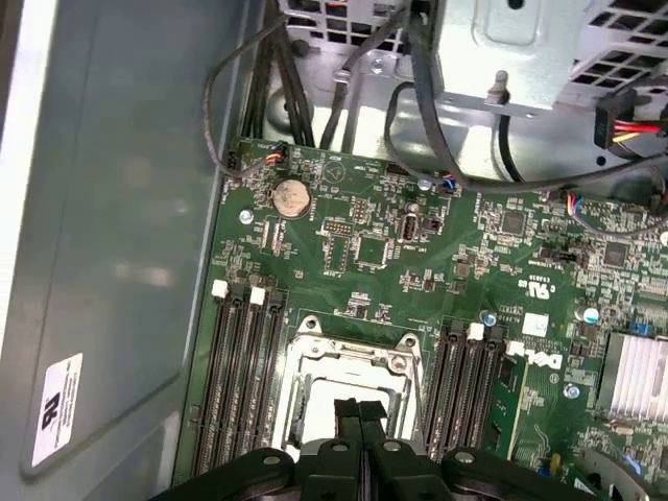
How far is the board at [418, 262] from me, looking through this camera, in mm?
229
Camera distance of point [141, 177], in mm?
151
I'm wondering how far point [598, 166] is from the board at [418, 262]. Answer in mm.
122
How far does point [41, 62] lie from the point of view of this shot, in mm?
84
How long would a straight line from point [41, 62] to point [164, 100] be, in mm?
76
Need to know how much deeper point [157, 424] is than point [140, 228]. Answer in mm.
48
how far is it point [197, 171] to point [141, 177]
Answer in mm.
52
